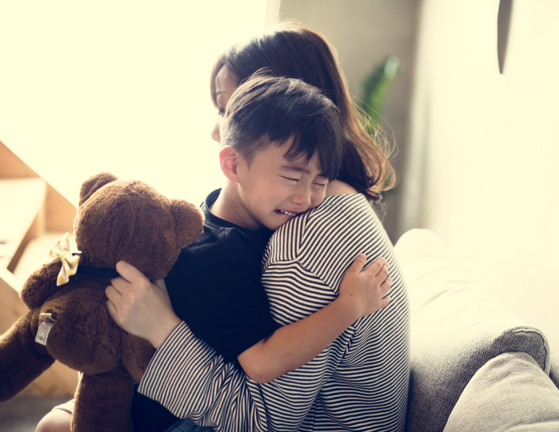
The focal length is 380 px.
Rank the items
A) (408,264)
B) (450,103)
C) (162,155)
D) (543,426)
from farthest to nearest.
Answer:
(162,155), (450,103), (408,264), (543,426)

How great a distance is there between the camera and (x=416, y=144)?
224 cm

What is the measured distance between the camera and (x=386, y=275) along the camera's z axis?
2.27ft

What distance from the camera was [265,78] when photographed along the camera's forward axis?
0.80m

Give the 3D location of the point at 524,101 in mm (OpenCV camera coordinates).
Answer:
(751, -351, 1155)

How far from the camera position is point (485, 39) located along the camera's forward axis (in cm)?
134

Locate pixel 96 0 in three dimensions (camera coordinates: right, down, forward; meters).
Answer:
(-0.98, -1.15, 2.01)

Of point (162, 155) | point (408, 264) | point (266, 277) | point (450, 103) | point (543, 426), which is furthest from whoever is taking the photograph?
point (162, 155)

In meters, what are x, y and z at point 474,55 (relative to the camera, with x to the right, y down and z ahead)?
(0.77, -0.63, 1.48)

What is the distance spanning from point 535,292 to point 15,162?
1912 mm

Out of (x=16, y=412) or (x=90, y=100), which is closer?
(x=16, y=412)

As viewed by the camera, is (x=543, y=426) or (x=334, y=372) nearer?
(x=543, y=426)

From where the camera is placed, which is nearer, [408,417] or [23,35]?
[408,417]

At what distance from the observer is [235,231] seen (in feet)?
2.47

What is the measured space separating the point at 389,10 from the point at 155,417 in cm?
257

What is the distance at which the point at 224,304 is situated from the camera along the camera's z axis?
651mm

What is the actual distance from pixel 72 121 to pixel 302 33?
169 centimetres

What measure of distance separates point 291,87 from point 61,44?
6.04 ft

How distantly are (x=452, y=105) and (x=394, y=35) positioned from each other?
0.95 metres

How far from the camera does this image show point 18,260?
154 cm

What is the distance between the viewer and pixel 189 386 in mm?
675

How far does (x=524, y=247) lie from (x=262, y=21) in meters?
1.88

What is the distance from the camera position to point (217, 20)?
216cm
